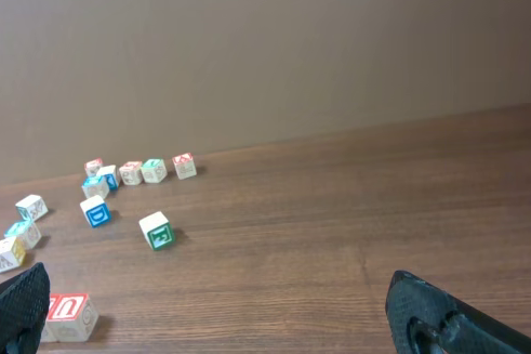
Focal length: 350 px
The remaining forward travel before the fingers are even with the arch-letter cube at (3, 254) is 0.272 metres.
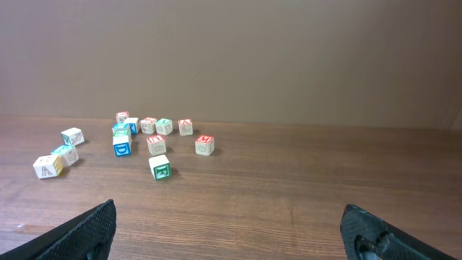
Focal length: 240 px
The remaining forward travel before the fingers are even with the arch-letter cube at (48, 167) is 0.270 metres.
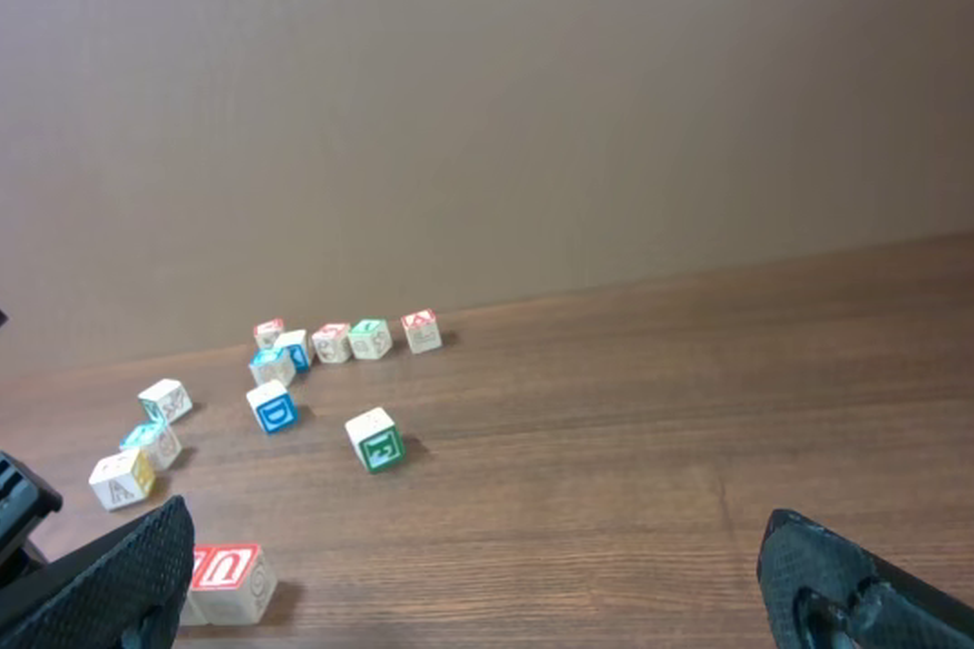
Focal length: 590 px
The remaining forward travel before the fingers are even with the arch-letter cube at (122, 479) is 0.275 metres.
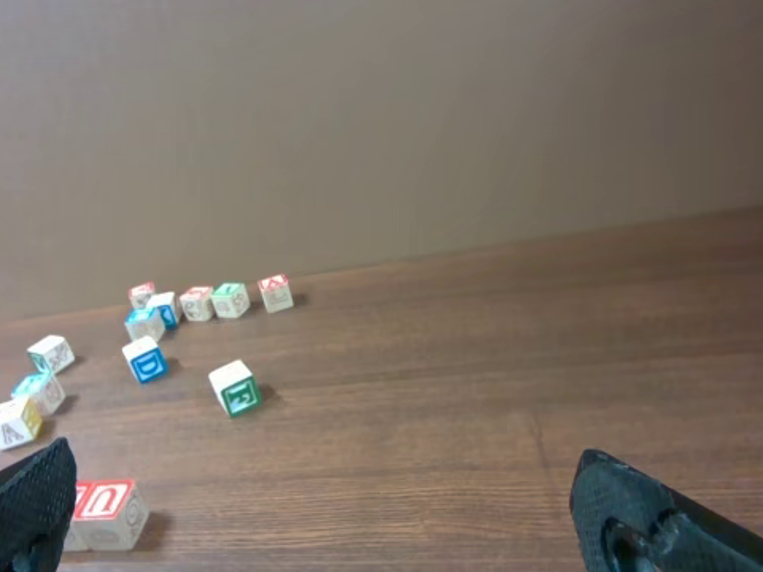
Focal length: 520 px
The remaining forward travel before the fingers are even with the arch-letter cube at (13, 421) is 0.275 metres.
